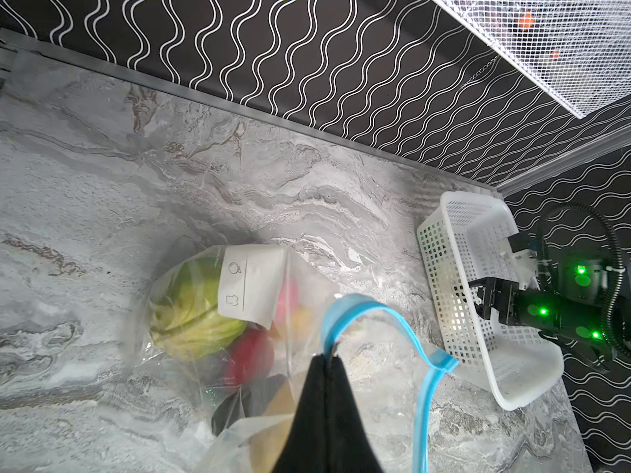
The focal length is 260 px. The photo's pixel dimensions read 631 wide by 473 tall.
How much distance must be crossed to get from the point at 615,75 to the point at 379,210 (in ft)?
1.21

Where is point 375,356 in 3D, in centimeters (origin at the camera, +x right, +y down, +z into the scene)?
(10.0, 18.3, 44.0)

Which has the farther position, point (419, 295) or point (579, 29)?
point (419, 295)

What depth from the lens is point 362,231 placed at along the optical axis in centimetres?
50.4

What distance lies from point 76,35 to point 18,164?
0.19m

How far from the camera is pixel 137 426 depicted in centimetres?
28.8

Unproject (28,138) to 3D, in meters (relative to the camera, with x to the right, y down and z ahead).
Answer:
(-0.320, -0.103, 0.308)

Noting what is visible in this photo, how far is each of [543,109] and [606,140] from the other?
0.917 feet

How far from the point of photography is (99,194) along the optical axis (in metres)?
0.33

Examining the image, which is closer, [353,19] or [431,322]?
[353,19]

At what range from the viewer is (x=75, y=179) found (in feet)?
1.04

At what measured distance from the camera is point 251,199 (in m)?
0.41

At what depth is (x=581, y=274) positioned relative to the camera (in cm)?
33.4

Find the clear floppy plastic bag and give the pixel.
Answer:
(252,282)

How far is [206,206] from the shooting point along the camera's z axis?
37.8 centimetres

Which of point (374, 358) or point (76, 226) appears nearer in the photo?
point (76, 226)

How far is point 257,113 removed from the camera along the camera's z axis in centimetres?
48.5

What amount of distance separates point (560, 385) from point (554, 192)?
506 millimetres
